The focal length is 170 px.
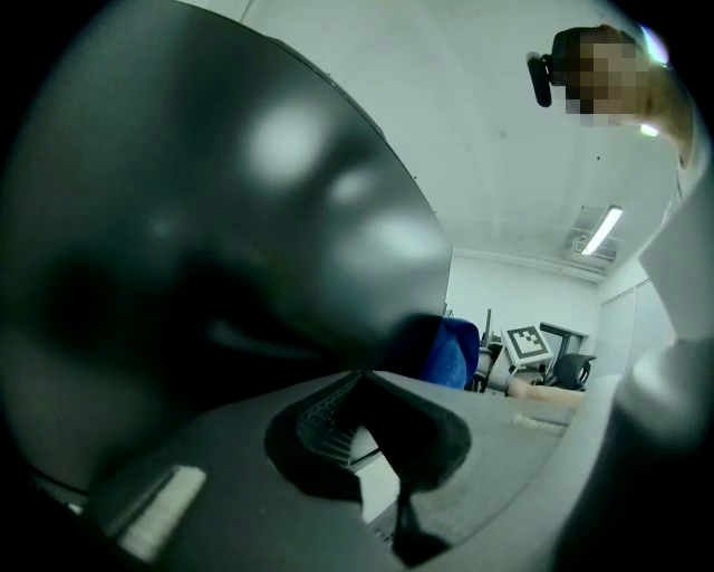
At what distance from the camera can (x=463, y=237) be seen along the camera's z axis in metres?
3.588

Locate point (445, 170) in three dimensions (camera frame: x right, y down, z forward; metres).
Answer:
(1.388, -1.882, 2.229)

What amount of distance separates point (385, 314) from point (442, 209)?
3.761m

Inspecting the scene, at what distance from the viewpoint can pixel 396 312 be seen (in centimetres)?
16.2

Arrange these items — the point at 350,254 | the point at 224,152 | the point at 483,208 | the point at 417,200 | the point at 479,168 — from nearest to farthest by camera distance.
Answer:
1. the point at 224,152
2. the point at 350,254
3. the point at 417,200
4. the point at 479,168
5. the point at 483,208

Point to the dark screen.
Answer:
[201,223]

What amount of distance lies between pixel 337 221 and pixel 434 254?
0.151 meters

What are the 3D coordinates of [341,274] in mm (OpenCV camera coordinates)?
(-12, -9, 113)

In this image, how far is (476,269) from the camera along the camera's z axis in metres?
3.205

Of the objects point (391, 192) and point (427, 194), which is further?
point (427, 194)

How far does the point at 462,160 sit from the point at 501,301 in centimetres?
266.3

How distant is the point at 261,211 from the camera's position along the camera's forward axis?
75 mm

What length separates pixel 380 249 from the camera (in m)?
0.137

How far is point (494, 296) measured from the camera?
9.411ft

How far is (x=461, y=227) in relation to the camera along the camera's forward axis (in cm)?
331.8

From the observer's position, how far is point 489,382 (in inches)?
6.52

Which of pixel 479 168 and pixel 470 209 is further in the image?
pixel 470 209

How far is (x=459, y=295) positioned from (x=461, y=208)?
1791 mm
